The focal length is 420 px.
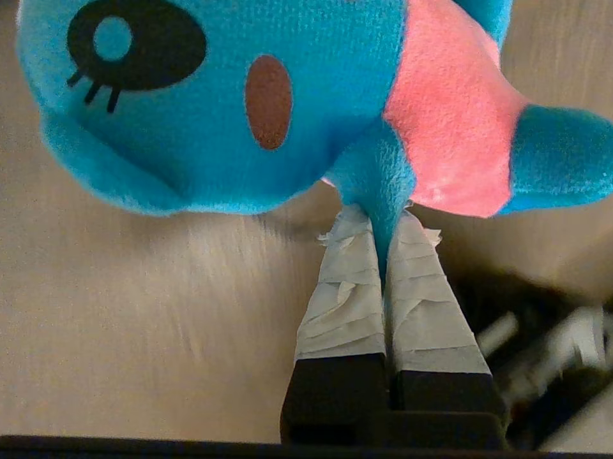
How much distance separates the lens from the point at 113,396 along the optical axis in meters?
0.56

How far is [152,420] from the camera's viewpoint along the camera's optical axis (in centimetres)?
60.9

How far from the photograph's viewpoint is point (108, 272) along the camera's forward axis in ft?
1.58

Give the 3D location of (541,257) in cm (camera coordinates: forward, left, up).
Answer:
(92.3, -54.6, -6.4)

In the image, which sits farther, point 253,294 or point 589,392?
point 253,294

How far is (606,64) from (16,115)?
3.097ft

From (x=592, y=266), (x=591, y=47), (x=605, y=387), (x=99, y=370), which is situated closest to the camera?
(x=605, y=387)

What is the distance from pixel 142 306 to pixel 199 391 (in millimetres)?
187

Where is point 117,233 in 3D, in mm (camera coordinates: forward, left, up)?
(466, 206, -5)

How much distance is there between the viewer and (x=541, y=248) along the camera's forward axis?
91.1 centimetres

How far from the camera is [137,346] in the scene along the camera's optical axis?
54.0 centimetres

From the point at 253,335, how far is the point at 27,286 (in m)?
0.29

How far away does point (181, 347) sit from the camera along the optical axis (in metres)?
0.57

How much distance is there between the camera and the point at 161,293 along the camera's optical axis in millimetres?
522

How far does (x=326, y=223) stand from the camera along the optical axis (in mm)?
592

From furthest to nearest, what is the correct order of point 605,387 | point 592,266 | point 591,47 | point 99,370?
point 592,266 > point 591,47 > point 99,370 > point 605,387

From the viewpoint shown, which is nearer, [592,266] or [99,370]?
[99,370]

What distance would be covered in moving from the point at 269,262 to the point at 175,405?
258 millimetres

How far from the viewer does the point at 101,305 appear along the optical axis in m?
0.49

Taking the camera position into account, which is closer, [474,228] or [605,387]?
[605,387]

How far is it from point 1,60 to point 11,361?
12.42 inches

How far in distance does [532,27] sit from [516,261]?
1.571ft

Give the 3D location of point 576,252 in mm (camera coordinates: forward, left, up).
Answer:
(969, -664, -57)
